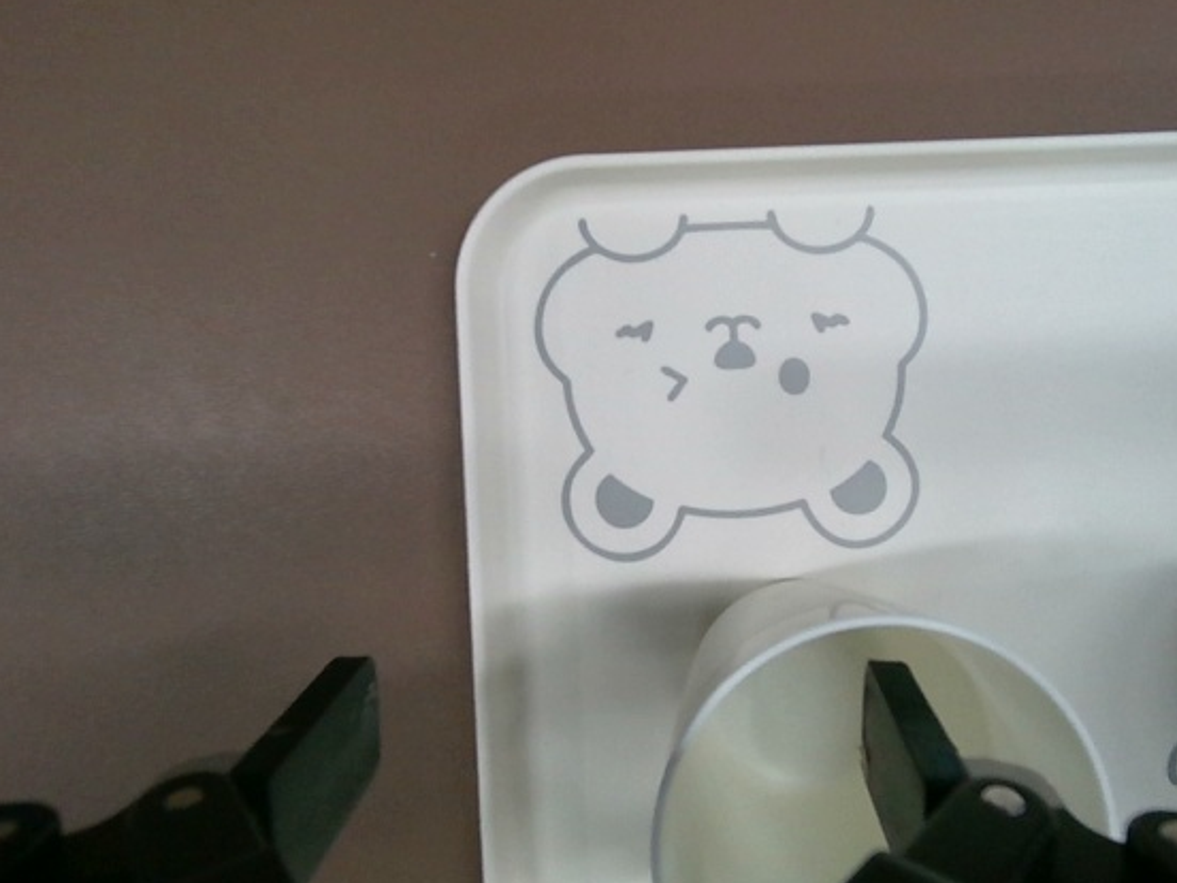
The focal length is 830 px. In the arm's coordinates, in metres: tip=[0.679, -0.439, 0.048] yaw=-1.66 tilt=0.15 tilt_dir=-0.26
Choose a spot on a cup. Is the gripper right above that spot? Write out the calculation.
Cup: pixel (802, 724)
Where the gripper would land: (628, 642)
Error right in the image ≈ 0.045 m
Error up in the image ≈ -0.022 m
Image right, in the arm's axes = (cos(yaw), sin(yaw)) = (cos(-1.66), sin(-1.66)) = (-0.089, -0.996)
Image up, in the arm's axes = (-sin(yaw), cos(yaw)) = (0.996, -0.089)
Move = error right × image right + error up × image up = 0.045 × (-0.089, -0.996) + (-0.022) × (0.996, -0.089) = (-0.026, -0.043) m
Target = tip + move = (0.679, -0.439) + (-0.026, -0.043) = (0.653, -0.482) m
Distance to move = √((-0.026)² + (-0.043)²) = 0.050 m
Lined up (within 0.02 m)? 0.050 ≥ 0.02, so no
